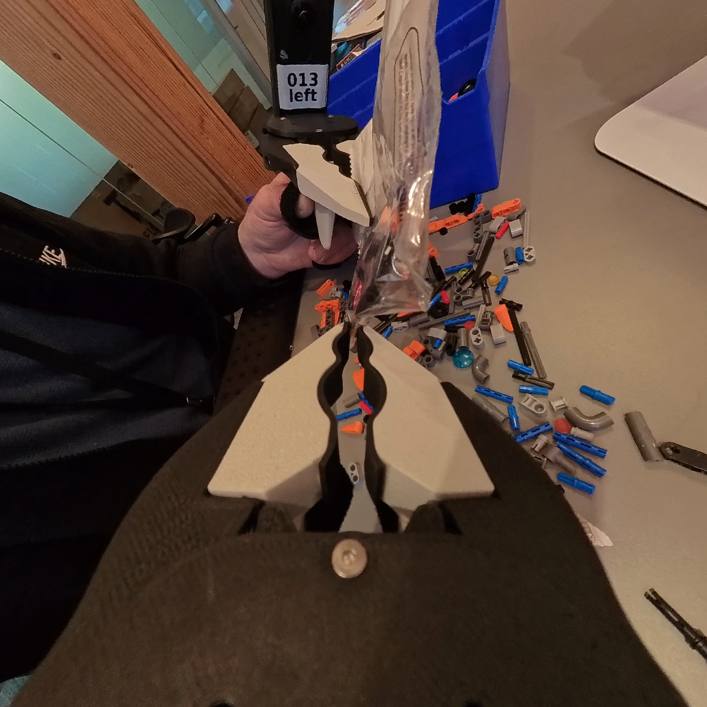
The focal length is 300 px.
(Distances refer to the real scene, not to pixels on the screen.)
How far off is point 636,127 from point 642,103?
0.028 m

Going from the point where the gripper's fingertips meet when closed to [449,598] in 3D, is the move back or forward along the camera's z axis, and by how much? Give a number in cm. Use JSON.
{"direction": "back", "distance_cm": 10.7}

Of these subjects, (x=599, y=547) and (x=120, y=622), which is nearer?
(x=120, y=622)

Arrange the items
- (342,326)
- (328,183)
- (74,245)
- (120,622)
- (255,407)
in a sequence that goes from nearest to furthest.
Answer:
(120,622)
(255,407)
(342,326)
(328,183)
(74,245)

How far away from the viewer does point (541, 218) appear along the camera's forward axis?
0.803ft

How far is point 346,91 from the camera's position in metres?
0.417

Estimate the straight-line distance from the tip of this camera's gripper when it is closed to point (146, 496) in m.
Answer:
0.110

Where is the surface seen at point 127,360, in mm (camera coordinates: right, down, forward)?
(-237, 7, 311)

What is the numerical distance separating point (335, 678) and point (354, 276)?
0.121 m

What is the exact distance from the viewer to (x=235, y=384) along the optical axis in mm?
341

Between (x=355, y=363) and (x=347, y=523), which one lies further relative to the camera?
(x=355, y=363)

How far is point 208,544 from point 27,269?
13.39 inches

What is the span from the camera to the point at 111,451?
25.5 cm

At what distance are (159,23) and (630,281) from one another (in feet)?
13.662

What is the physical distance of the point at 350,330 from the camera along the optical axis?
0.133 meters

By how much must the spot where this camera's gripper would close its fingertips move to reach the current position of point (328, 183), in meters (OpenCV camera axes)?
(-0.016, -0.087, 0.026)

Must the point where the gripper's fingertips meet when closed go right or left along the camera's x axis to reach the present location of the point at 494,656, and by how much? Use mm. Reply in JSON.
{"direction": "right", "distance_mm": 18}

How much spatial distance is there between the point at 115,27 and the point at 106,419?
65.4 centimetres

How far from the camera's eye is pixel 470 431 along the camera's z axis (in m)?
0.078

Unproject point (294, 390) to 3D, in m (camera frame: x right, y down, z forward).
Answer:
(-0.018, 0.011, 0.090)

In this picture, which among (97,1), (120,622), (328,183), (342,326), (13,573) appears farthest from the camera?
(97,1)

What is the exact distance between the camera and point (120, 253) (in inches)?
14.43

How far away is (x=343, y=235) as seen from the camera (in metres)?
0.267

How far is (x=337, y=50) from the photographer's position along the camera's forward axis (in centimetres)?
69.6

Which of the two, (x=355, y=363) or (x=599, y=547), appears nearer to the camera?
(x=599, y=547)

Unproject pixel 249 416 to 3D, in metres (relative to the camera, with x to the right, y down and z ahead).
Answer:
(-0.028, 0.017, 0.081)

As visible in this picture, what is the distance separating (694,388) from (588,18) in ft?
1.424
